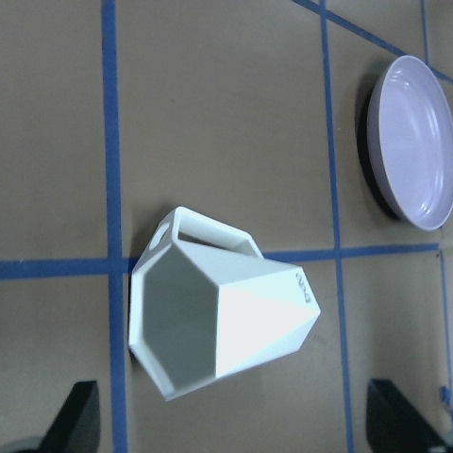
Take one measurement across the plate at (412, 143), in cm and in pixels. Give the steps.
Real span ≈ 19.3 cm
Edge pixels: (395, 59), (429, 230)
Span in pixels = √((429 − 395)² + (230 − 59)²) = 174 px
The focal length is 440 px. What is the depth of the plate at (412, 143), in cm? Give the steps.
Depth = focal length × real span ÷ span in pixels = 440 × 19.3 ÷ 174 = 48.8 cm
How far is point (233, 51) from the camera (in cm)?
34.5
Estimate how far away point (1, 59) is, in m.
0.230
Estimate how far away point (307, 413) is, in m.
0.372
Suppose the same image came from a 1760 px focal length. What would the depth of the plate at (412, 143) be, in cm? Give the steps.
Depth = focal length × real span ÷ span in pixels = 1760 × 19.3 ÷ 174 = 195.2 cm
